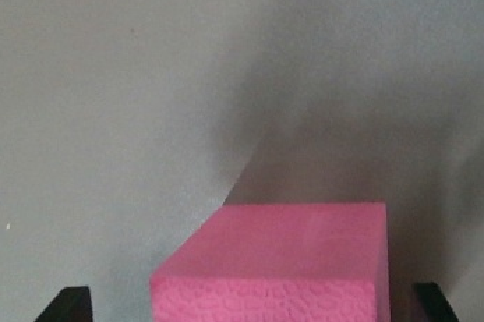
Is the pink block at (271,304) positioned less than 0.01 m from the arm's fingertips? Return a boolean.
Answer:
false
